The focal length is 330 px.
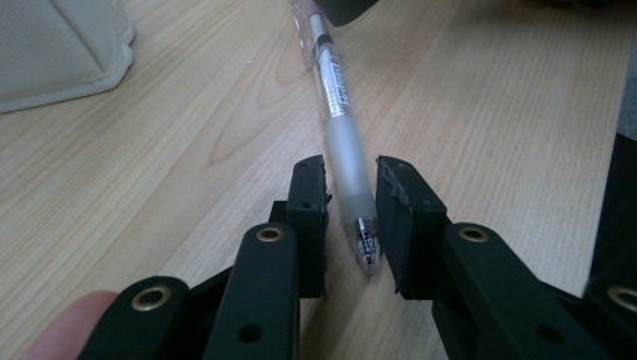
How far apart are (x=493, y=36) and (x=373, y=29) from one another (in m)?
0.056

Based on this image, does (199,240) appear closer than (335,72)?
Yes

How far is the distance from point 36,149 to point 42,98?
22 mm

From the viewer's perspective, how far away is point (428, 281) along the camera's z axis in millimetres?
77

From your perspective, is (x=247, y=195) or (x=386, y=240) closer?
(x=386, y=240)

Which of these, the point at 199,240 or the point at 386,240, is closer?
the point at 386,240

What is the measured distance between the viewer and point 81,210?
0.372ft

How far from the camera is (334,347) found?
0.094 metres

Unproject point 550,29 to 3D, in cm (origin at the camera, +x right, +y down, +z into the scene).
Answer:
(11.1, -7.2, 15.4)

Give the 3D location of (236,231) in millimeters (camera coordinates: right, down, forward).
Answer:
(-28, 17, 109)

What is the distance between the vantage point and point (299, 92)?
137 millimetres

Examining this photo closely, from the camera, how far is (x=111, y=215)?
4.43 inches

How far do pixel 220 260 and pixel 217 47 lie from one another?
0.326 ft

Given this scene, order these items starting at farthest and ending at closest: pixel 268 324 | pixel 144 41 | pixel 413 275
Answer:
pixel 144 41, pixel 413 275, pixel 268 324

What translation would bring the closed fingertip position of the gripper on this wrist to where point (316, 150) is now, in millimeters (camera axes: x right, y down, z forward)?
(-11, -13, 12)

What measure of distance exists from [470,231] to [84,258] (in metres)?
0.116

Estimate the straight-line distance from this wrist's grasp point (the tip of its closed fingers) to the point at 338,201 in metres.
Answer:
0.007

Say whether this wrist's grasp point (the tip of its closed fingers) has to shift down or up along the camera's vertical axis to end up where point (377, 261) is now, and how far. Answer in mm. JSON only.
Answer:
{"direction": "down", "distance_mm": 23}

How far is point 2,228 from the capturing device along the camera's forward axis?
0.110 metres

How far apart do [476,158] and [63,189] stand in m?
0.152

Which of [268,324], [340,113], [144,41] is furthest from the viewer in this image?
[144,41]

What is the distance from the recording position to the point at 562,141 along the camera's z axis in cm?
12.5

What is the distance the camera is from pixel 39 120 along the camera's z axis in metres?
0.131

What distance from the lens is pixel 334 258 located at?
0.346ft

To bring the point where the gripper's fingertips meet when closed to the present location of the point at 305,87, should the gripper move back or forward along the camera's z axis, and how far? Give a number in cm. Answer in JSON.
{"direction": "forward", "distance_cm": 2.7}

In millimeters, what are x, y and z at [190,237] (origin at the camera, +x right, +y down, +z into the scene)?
(-43, 19, 109)
